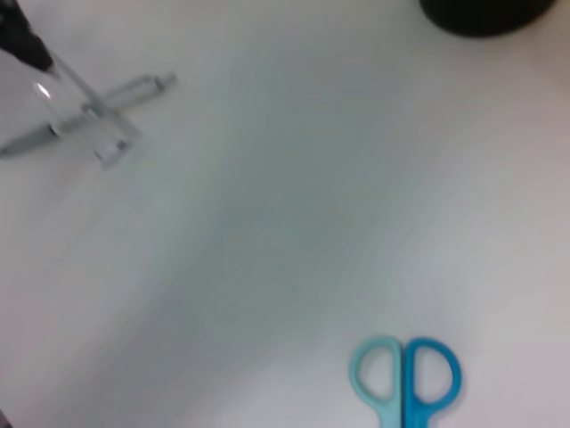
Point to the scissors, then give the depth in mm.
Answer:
(405, 378), 263 mm

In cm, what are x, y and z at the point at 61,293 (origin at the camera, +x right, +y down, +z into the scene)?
(-14.3, 4.9, 33.9)

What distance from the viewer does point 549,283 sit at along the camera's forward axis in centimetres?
25.8

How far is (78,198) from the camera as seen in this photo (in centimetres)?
35.5

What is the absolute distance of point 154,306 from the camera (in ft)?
1.041

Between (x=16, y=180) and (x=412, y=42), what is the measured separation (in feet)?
0.911

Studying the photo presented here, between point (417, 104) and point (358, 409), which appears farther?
point (417, 104)

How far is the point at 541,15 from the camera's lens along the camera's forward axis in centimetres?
29.6

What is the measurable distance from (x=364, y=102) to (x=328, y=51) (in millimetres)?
43

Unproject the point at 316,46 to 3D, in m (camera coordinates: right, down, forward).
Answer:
(0.016, -0.103, 0.333)

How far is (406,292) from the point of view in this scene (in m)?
0.277

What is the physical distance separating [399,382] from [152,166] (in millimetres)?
197

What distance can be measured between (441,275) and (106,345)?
196 mm

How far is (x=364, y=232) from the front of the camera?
29.1 cm

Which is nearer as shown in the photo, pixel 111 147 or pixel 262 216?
pixel 262 216

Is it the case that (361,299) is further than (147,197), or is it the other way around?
(147,197)

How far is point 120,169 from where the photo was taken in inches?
13.82

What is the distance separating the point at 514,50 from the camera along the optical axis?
0.294 m
